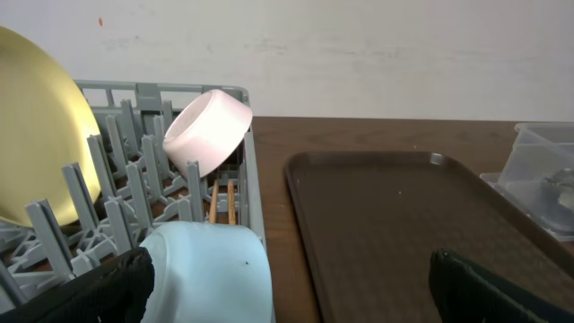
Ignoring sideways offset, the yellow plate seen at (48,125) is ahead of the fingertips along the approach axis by 217 mm.
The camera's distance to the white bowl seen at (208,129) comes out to 313 mm.
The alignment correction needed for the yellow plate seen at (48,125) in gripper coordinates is 252 mm left and 26 mm down.
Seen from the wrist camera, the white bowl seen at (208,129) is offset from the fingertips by 87 mm left.
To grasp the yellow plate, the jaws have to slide left.
